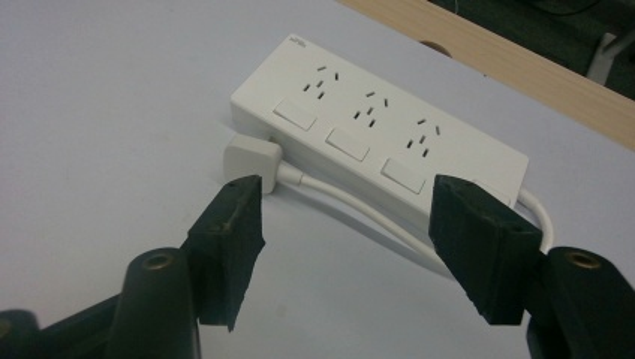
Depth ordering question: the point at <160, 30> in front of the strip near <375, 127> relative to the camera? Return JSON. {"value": false}
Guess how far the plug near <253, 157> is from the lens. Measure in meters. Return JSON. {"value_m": 0.210}
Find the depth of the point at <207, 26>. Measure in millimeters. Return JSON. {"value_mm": 300}
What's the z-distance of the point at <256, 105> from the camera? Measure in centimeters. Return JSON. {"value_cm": 23.7}
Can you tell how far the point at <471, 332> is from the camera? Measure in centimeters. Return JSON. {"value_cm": 20.7}
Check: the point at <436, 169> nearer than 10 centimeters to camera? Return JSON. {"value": false}
